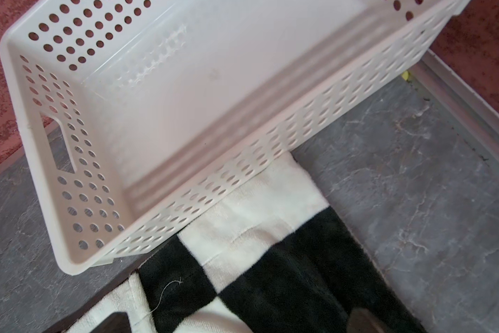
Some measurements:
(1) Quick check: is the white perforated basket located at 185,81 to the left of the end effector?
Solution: Yes
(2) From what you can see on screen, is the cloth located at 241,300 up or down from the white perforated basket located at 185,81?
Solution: down
